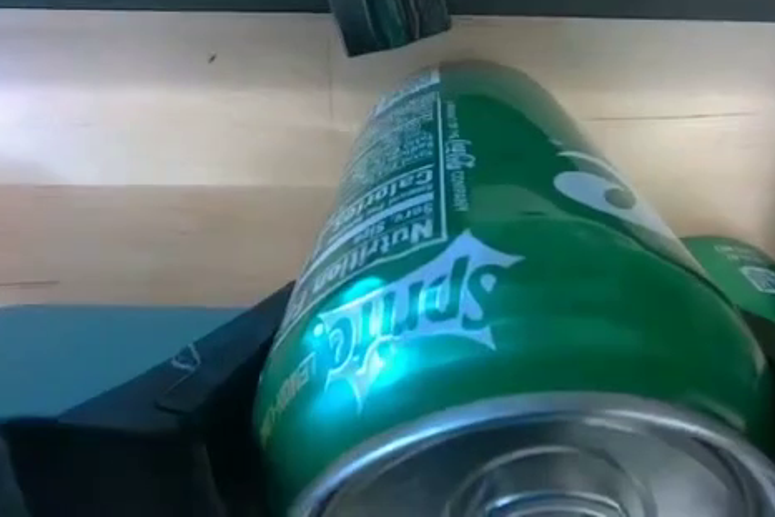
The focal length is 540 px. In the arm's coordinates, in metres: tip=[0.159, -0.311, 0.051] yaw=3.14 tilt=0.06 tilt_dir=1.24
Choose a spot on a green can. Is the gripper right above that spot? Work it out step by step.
Green can: pixel (514, 318)
Where the gripper would land: (481, 199)
Offset right in the image ≈ -0.002 m
Offset up in the image ≈ 0.029 m, after correcting for the viewing angle (in raw pixels, the point is below the landing spot)
Image right, in the arm's axes = (cos(yaw), sin(yaw)) = (cos(3.14), sin(3.14)) = (-1.000, 0.002)
Image up, in the arm's axes = (-sin(yaw), cos(yaw)) = (-0.002, -1.000)
Move = offset right × image right + offset up × image up = -0.002 × (-1.000, 0.002) + 0.029 × (-0.002, -1.000) = (0.002, -0.029) m
Goal = tip + move = (0.159, -0.311) + (0.002, -0.029) = (0.161, -0.340) m
Length of the move = √(0.002² + (-0.029)²) = 0.029 m
Lined up (within 0.02 m)? 0.029 ≥ 0.02, so no
